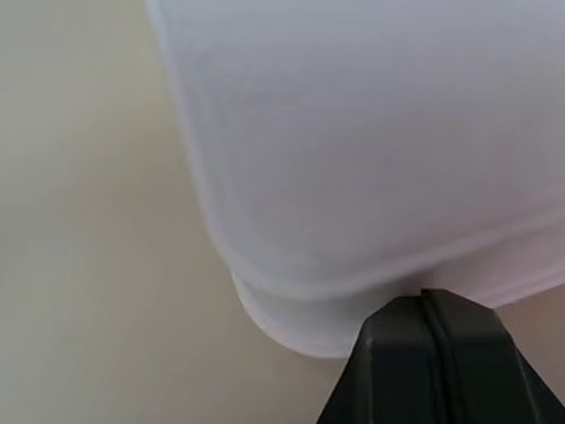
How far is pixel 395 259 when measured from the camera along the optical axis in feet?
0.28

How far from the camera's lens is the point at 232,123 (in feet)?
0.32

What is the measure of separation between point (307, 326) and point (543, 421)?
0.04 meters

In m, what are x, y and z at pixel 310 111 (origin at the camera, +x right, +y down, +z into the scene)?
(0.004, -0.014, 0.098)

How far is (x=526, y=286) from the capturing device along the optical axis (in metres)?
0.09

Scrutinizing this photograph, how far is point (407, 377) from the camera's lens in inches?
2.60

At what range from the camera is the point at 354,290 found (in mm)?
83

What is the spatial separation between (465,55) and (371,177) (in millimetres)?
27

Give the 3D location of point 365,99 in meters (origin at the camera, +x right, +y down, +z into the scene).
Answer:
(0.012, -0.016, 0.098)

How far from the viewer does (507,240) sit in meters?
0.09

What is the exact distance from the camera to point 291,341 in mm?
95

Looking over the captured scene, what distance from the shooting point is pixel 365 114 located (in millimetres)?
96

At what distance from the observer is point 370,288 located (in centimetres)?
8.2

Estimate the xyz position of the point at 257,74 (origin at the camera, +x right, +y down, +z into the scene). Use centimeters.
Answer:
(-0.3, -2.0, 10.3)

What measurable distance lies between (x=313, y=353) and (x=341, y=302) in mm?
15

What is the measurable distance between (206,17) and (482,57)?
0.04 m
